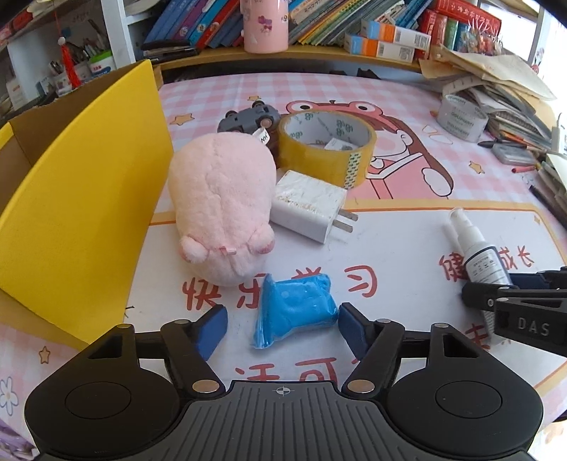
Prompt: the depth at the pink cup located at (x=264, y=25) (centimeters)? Round it. Number only.
Response: 35

Prompt: Give me the range from the camera to the open yellow box located at (x=78, y=198). Measure in centimeters. Round it. Number only.
Response: 11

Prompt: Give the depth of the grey toy car located at (x=247, y=118) relative to the camera. Measure in centimeters. Round it. Number only.
Response: 23

Prompt: what depth is the blue wrapped packet located at (x=296, y=308) at
Measure in centimeters. Round it. Number only.
Response: 14

Prompt: For this image, determine the depth of the pink plush pig located at (x=223, y=209). Measure in centimeters. Round it. Number only.
Response: 13

Prompt: What is the distance between the camera and the point at (x=158, y=160) (centimeters)? Round it. Number only.
Response: 22

Prompt: Compare the depth of the point at (x=248, y=262) and the point at (x=333, y=190). Which is farther?
Response: point at (x=333, y=190)

Prompt: camera-to-point at (x=348, y=55) minus camera-to-white charger plug located at (x=308, y=205) (centimeters)? Round it. Number only.
Response: 23

